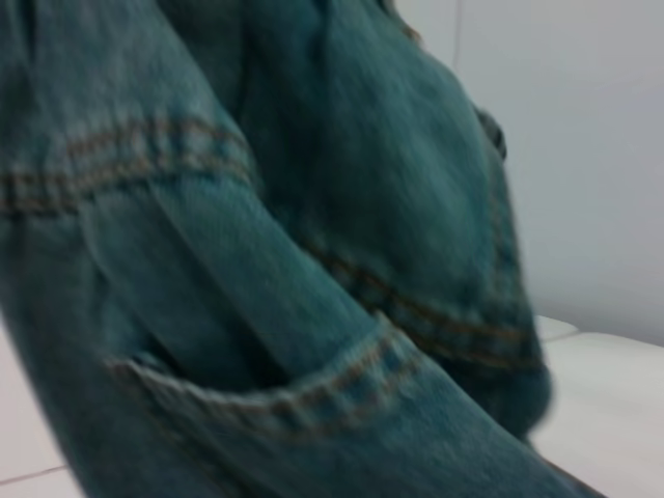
Query: Pixel (657, 321) or pixel (495, 37), farther from camera?
Result: pixel (495, 37)
Query: From where this photo was taken, how far away is pixel (593, 157)? Measure in inches. Just the number.
Result: 29.3
Query: What's the depth to pixel (582, 301)? Measure in inches. Just the number.
Result: 29.7
Query: How far from the camera would you say pixel (598, 315) is? Measure in inches. Just the number.
Result: 29.1
Query: Need to know if pixel (547, 178) is further from the camera than pixel (662, 136).
Result: yes
